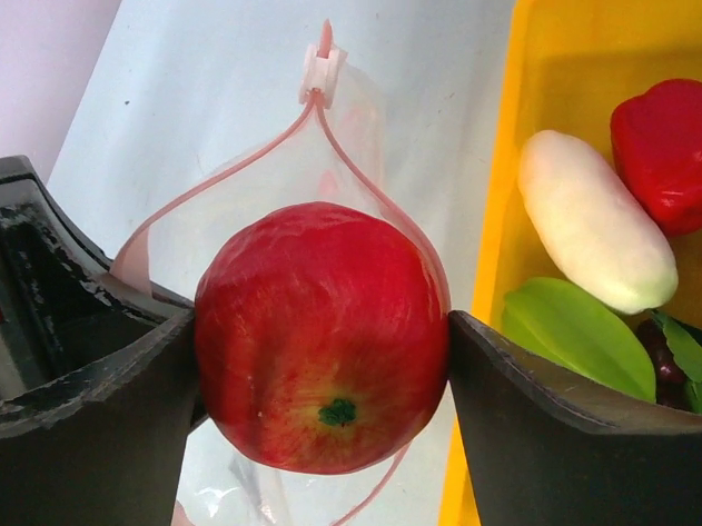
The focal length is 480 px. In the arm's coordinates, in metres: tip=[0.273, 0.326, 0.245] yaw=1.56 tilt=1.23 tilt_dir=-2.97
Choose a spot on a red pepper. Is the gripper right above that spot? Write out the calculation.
Red pepper: pixel (696, 149)
Going straight down, the gripper lands at: (324, 322)
Gap right in the picture ≈ 0.144 m
Gap up in the picture ≈ 0.111 m
Picture right, in the arm's axes = (cos(yaw), sin(yaw)) = (cos(1.56), sin(1.56)) = (0.011, 1.000)
Picture up, in the arm's axes = (-sin(yaw), cos(yaw)) = (-1.000, 0.011)
Move = gap right * picture right + gap up * picture up = 0.144 * (0.011, 1.000) + 0.111 * (-1.000, 0.011) = (-0.109, 0.145) m
Goal = tip + move = (0.273, 0.326) + (-0.109, 0.145) = (0.164, 0.471) m
Distance to move = sqrt((-0.109)^2 + 0.145^2) = 0.181 m
Lined up (within 0.02 m)? 0.181 >= 0.02, so no
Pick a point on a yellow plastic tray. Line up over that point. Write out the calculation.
Yellow plastic tray: pixel (563, 66)
Going straight down, the gripper lands at: (324, 322)
Gap right in the picture ≈ 0.092 m
Gap up in the picture ≈ 0.222 m
Picture right, in the arm's axes = (cos(yaw), sin(yaw)) = (cos(1.56), sin(1.56)) = (0.011, 1.000)
Picture up, in the arm's axes = (-sin(yaw), cos(yaw)) = (-1.000, 0.011)
Move = gap right * picture right + gap up * picture up = 0.092 * (0.011, 1.000) + 0.222 * (-1.000, 0.011) = (-0.221, 0.094) m
Goal = tip + move = (0.273, 0.326) + (-0.221, 0.094) = (0.052, 0.420) m
Distance to move = sqrt((-0.221)^2 + 0.094^2) = 0.240 m
Lined up before moving (within 0.02 m)? 0.240 >= 0.02, so no
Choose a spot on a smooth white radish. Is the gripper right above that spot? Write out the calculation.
Smooth white radish: pixel (594, 232)
Going straight down, the gripper lands at: (324, 322)
Gap right in the picture ≈ 0.089 m
Gap up in the picture ≈ 0.074 m
Picture right, in the arm's axes = (cos(yaw), sin(yaw)) = (cos(1.56), sin(1.56)) = (0.011, 1.000)
Picture up, in the arm's axes = (-sin(yaw), cos(yaw)) = (-1.000, 0.011)
Move = gap right * picture right + gap up * picture up = 0.089 * (0.011, 1.000) + 0.074 * (-1.000, 0.011) = (-0.073, 0.090) m
Goal = tip + move = (0.273, 0.326) + (-0.073, 0.090) = (0.200, 0.416) m
Distance to move = sqrt((-0.073)^2 + 0.090^2) = 0.116 m
Lined up (within 0.02 m)? 0.116 >= 0.02, so no
